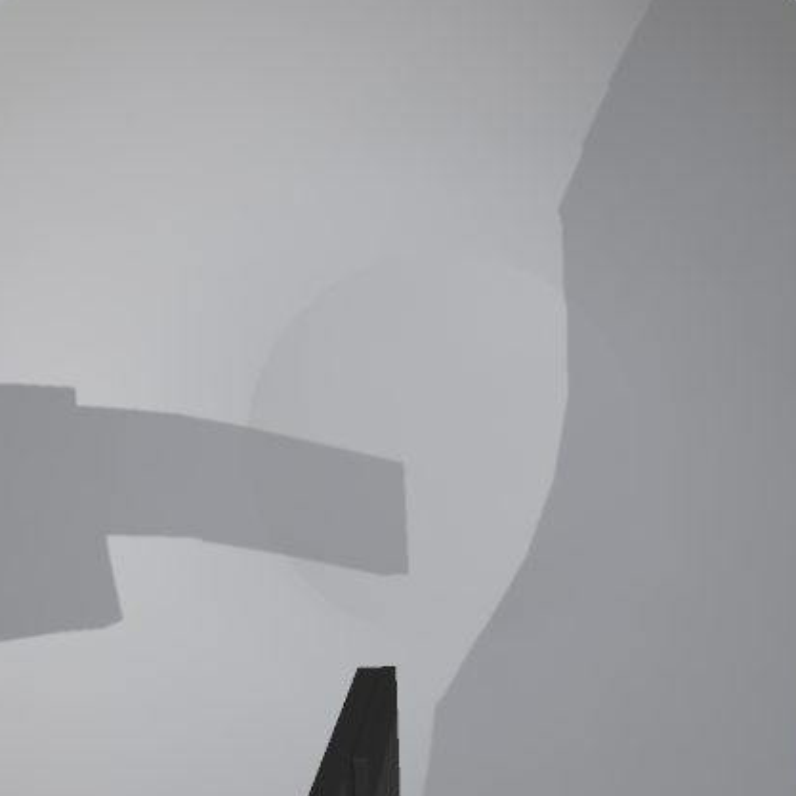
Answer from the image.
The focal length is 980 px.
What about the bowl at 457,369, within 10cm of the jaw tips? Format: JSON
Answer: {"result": true}
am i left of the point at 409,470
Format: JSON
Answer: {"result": false}
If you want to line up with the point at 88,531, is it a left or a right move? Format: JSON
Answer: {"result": "left"}
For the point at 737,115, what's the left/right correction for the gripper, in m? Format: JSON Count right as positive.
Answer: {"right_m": 0.024}
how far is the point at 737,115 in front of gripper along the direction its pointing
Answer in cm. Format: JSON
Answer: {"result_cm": 2.8}
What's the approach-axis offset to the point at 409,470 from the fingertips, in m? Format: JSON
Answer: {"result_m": 0.054}
